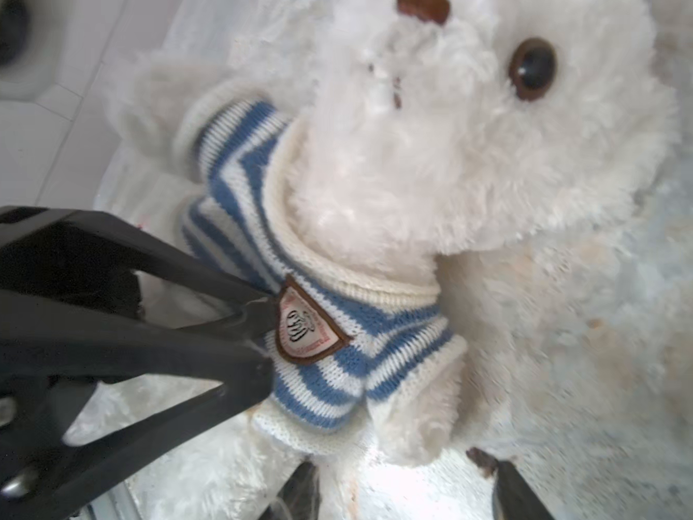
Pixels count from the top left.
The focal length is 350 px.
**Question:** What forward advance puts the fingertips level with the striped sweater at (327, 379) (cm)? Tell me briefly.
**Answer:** Looks like 4.7 cm.

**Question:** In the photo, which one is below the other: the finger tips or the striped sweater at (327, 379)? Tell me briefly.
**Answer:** In the photo, the finger tips are below the striped sweater at (327, 379).

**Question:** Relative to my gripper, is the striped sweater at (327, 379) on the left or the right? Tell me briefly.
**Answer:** Left, as far as I can tell.

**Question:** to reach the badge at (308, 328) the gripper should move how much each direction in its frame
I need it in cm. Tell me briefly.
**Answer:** 3.4 cm left, 1.0 cm up and 5.5 cm forward, gripper frame.

